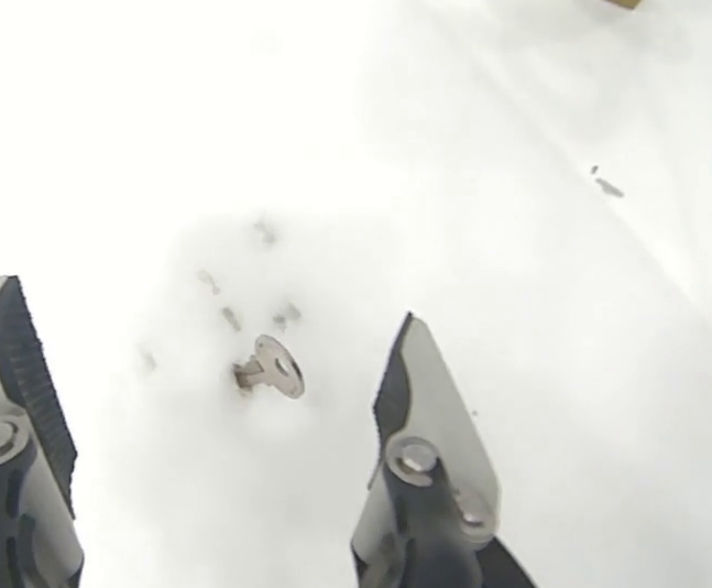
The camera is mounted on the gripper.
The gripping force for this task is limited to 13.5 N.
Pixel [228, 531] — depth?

15.7 centimetres

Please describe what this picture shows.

A silver-coloured key is seen on a bright white surface between the two dark-edged jaws of a gripper, with a few small grey marks nearby.

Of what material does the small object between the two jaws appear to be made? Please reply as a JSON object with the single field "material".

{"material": "metal"}

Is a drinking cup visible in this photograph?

No, there is none.

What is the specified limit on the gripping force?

13.5 N

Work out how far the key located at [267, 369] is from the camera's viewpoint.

15.6 centimetres

